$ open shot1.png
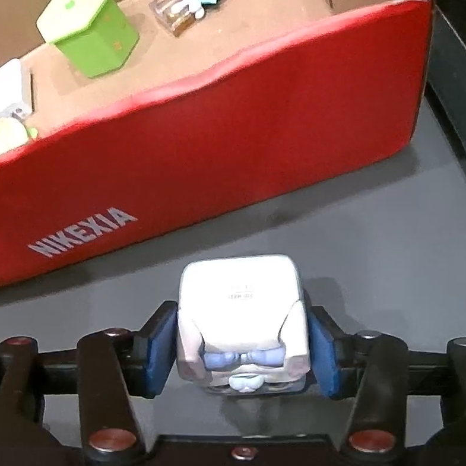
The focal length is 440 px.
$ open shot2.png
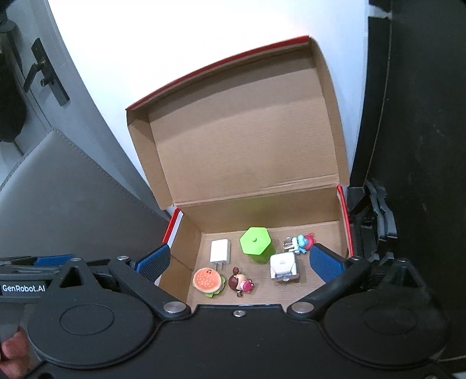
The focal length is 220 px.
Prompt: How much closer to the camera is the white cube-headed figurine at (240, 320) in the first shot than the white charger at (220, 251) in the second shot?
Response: 0.291 m

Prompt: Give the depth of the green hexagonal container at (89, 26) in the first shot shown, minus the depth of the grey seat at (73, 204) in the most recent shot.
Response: -0.046 m

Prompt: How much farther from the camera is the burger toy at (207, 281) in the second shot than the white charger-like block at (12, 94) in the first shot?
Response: 0.092 m

